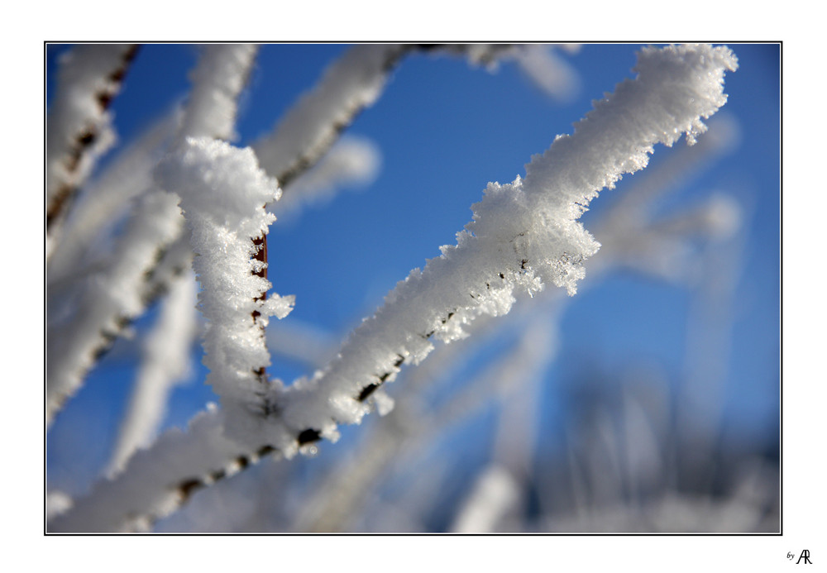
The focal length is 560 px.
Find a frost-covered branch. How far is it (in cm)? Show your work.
Pixel: (442, 288)
Edges: (60, 527), (735, 60)
Span in the image = √((735 − 60)² + (527 − 60)²) = 821 px
Real span ≈ 17.0 cm
Distance from the camera = focal length × real span ÷ span in the image = 560 × 17.0 ÷ 821 = 11.6 cm
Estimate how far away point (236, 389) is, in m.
0.142
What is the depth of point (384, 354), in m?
0.134
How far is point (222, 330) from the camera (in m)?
0.130
